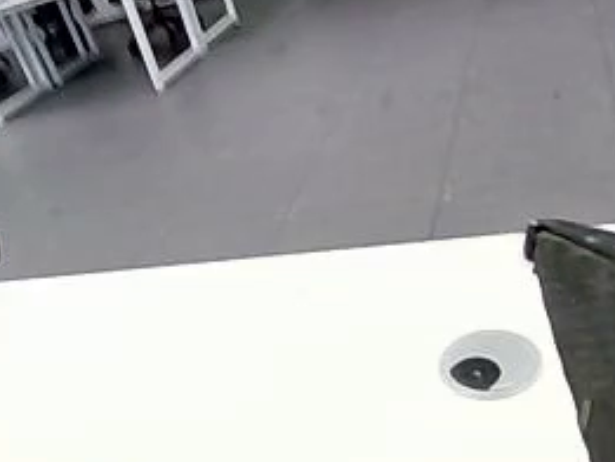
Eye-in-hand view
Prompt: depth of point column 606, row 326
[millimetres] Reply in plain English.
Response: Point column 606, row 326 has a depth from the camera of 83 millimetres.

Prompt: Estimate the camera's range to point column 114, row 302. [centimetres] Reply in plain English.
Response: Looking through the camera, point column 114, row 302 is about 59.1 centimetres away.

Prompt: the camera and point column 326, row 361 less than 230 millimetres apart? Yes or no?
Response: No

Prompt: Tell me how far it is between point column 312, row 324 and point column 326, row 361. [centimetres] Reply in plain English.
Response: Going straight from point column 312, row 324 to point column 326, row 361 covers 4.2 centimetres.

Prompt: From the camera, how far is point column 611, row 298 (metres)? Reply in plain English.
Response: The z-distance from the camera to point column 611, row 298 is 0.082 metres.

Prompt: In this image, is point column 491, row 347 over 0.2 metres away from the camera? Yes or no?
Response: Yes

